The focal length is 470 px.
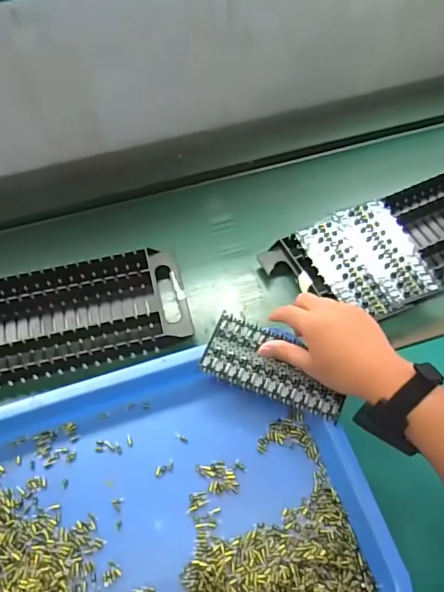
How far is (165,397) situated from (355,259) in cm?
30.0

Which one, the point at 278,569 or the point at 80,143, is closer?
the point at 278,569

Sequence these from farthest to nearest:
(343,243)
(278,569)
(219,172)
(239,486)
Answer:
(219,172), (343,243), (239,486), (278,569)

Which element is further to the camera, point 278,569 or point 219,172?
point 219,172

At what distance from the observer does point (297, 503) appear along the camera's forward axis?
18.89 inches

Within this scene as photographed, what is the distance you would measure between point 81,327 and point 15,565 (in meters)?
0.277

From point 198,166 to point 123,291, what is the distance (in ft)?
0.782

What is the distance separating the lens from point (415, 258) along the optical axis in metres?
0.619

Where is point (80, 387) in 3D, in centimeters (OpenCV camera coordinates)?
(-15.9, 10.5, 52.9)

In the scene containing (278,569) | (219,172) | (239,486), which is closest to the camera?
(278,569)

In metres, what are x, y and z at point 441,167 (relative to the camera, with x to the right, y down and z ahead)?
(0.315, -0.178, 0.709)

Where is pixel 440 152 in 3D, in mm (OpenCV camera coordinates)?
(316, -201, 717)

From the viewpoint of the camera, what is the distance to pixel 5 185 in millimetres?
811

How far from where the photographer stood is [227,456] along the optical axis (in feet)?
1.654

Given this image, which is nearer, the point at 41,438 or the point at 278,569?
the point at 278,569

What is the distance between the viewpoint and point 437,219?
698mm

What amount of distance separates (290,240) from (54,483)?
0.423 meters

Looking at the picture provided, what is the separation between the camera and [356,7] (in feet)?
2.469

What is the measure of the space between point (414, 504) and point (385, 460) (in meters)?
0.060

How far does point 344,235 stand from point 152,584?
0.480 metres

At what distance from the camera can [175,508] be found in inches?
18.69

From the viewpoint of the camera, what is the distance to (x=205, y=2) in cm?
68.4

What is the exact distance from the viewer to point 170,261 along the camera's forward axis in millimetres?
663
